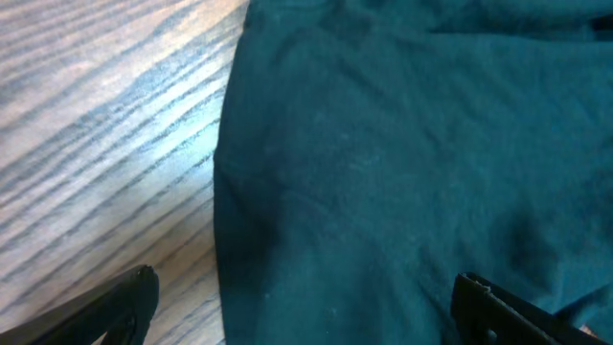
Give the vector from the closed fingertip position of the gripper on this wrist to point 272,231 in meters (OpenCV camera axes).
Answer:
(-0.014, -0.008, 0.042)

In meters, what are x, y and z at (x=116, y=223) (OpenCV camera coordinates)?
(-0.075, 0.020, 0.121)

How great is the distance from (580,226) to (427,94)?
0.422ft

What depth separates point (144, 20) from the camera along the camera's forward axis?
0.132m

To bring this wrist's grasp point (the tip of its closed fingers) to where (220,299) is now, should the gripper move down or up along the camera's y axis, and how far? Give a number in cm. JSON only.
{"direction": "down", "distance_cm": 1.9}

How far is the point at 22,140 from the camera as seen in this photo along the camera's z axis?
0.377ft

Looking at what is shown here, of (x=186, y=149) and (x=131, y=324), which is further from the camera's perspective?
(x=186, y=149)

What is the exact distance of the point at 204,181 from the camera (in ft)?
0.436

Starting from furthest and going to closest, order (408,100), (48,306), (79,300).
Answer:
(408,100) → (48,306) → (79,300)

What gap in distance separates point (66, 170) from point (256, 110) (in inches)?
3.06

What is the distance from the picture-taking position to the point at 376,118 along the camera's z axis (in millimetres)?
158

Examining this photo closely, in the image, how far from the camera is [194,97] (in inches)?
5.33

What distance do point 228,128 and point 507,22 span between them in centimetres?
18.4

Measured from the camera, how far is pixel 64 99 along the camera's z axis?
12.0cm

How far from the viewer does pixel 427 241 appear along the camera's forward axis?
16.1cm

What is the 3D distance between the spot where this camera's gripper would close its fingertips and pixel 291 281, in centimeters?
4.5

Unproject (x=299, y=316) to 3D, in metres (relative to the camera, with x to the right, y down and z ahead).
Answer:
(-0.004, 0.063, 0.137)

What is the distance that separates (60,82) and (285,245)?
11.2 cm

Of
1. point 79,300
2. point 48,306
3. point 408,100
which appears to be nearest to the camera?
point 79,300

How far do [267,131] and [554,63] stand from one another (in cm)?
19.3

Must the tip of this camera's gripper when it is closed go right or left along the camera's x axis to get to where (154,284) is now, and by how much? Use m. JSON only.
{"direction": "left", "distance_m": 0.046}

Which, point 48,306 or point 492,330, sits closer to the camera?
point 492,330

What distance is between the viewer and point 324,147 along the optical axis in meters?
0.148

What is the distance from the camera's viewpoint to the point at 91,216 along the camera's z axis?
0.119m

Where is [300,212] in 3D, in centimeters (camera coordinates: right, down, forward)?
(-0.3, 1.8, 14.1)

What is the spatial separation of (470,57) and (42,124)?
212 millimetres

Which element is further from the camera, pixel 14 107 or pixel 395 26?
pixel 395 26
